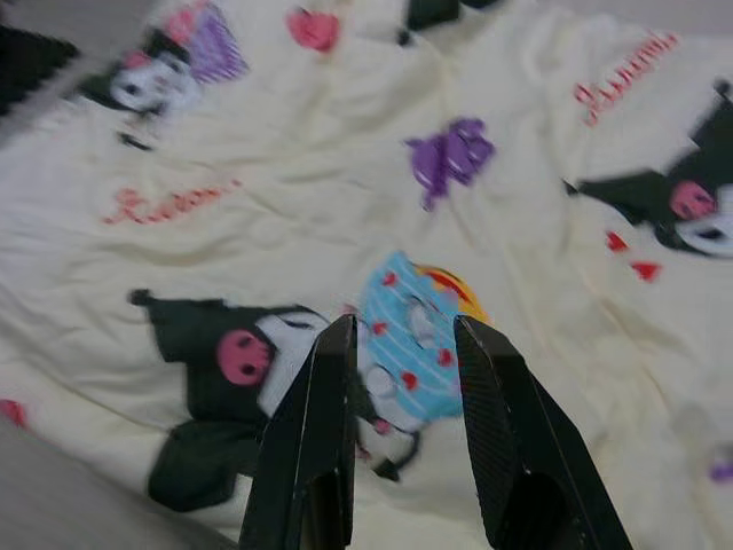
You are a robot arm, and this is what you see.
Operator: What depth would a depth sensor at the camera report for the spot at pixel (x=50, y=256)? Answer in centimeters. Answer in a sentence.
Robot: That's 46.7 centimeters.
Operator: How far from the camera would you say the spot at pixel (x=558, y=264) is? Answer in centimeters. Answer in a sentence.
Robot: The camera is 42.2 centimeters from the spot at pixel (x=558, y=264).
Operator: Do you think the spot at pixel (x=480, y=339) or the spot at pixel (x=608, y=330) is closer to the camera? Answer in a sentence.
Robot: That's the spot at pixel (x=480, y=339).
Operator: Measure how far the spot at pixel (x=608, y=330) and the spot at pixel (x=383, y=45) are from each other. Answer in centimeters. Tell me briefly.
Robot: Just about 41.2 centimeters.
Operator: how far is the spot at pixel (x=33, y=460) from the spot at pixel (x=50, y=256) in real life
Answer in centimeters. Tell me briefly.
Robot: approx 19.0 centimeters
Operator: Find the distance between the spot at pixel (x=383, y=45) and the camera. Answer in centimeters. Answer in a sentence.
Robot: The camera is 56.7 centimeters from the spot at pixel (x=383, y=45).
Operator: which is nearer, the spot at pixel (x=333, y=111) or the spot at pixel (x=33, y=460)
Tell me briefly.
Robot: The spot at pixel (x=33, y=460), by the look of it.
